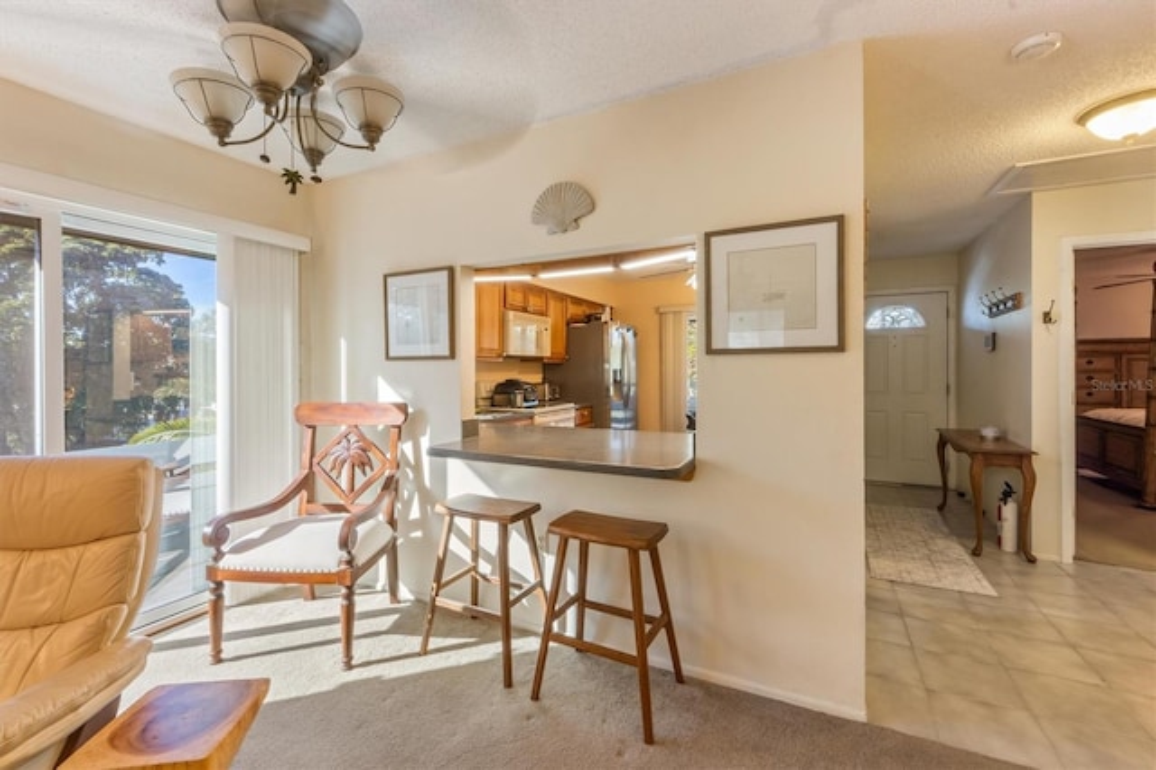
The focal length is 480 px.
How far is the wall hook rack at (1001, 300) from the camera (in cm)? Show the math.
Opposite edges: (981, 308), (1023, 293)
True size ≈ 34.7 cm
Size in pixels = √((1023 - 981)² + (308 - 293)²) = 45 px
Distance = focal length × true size / size in pixels = 480 × 34.7 / 45 = 370.1 cm
